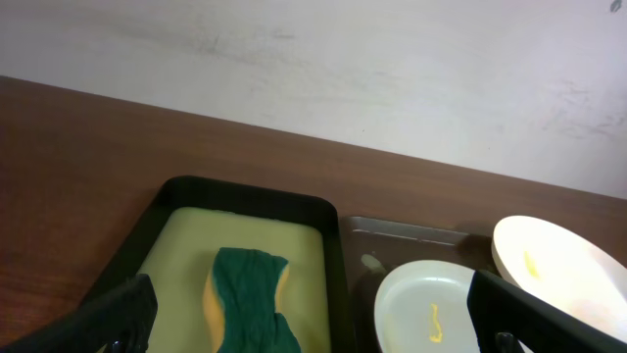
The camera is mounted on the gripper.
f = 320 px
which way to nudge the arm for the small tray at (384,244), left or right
right
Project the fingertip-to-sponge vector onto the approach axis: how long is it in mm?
129
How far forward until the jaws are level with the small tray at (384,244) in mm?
244
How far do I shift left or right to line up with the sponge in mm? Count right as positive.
-55
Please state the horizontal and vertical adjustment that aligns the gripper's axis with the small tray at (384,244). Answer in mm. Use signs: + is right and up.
(87, -174)
